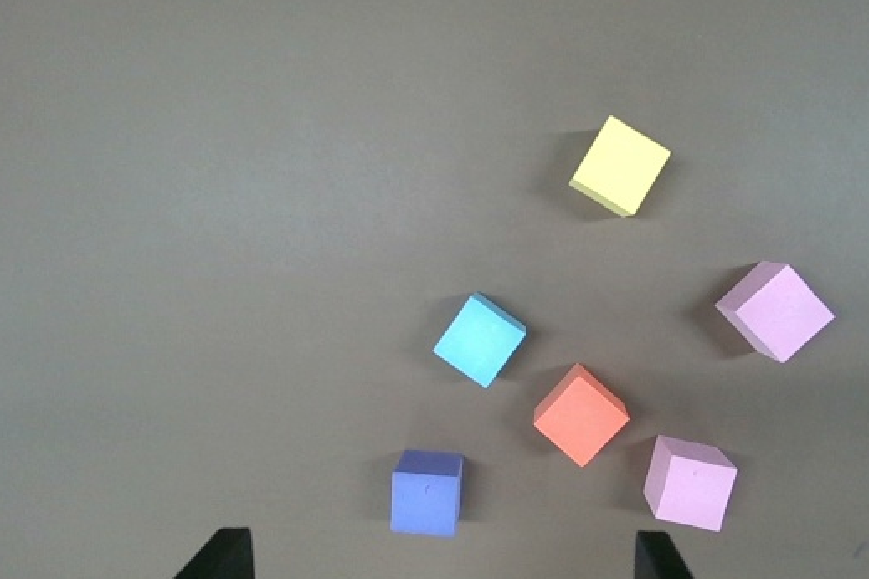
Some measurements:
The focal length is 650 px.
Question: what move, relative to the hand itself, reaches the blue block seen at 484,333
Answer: The blue block seen at 484,333 is 1.0 cm to the right, 1.7 cm up and 41.4 cm forward.

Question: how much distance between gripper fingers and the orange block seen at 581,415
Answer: My estimate: 42.5 cm.

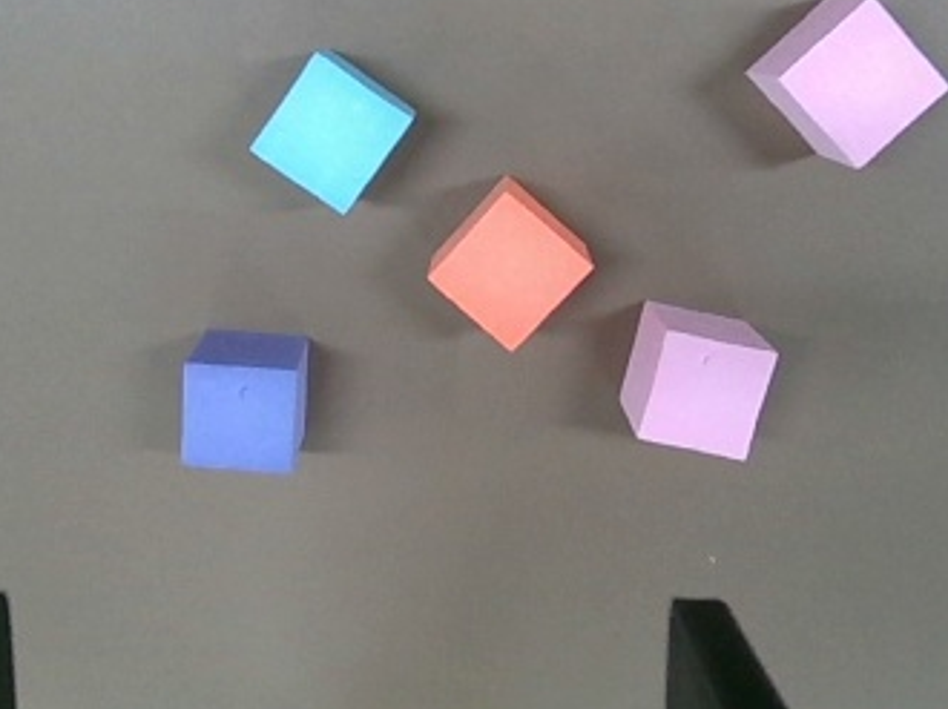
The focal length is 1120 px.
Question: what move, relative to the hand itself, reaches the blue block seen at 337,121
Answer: The blue block seen at 337,121 is 2.6 cm to the left, 8.7 cm up and 40.6 cm forward.

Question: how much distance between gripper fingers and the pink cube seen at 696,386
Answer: My estimate: 44.9 cm.

